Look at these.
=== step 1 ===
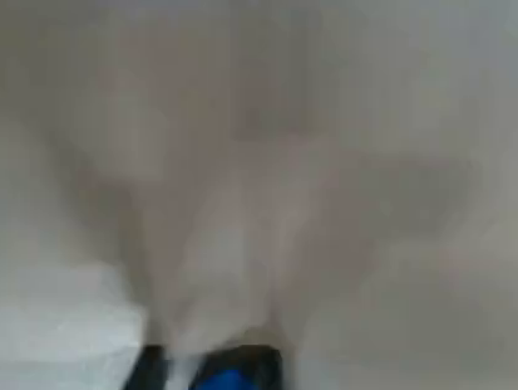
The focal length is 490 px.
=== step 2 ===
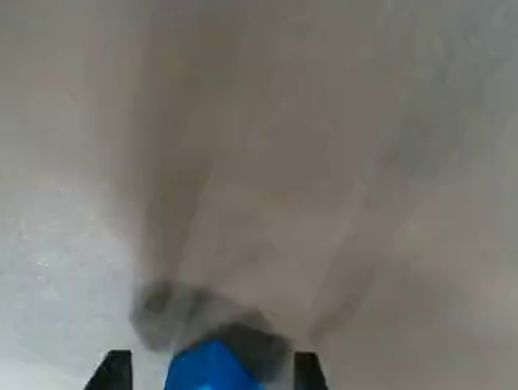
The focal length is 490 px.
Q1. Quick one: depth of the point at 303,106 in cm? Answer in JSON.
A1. {"answer_cm": 12.1}

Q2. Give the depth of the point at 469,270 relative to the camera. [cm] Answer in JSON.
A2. {"answer_cm": 14.0}

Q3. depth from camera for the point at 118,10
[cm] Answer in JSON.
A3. {"answer_cm": 11.3}

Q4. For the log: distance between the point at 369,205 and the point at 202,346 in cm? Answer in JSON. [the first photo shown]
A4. {"answer_cm": 6.6}

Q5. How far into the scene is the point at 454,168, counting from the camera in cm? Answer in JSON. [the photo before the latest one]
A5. {"answer_cm": 13.3}

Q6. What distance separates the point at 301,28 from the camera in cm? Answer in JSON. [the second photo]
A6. {"answer_cm": 11.4}

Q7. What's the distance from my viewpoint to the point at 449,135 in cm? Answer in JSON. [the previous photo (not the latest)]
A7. {"answer_cm": 12.9}

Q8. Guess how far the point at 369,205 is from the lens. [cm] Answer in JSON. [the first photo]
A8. {"answer_cm": 13.5}

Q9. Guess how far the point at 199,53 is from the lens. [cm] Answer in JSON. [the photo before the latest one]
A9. {"answer_cm": 11.7}

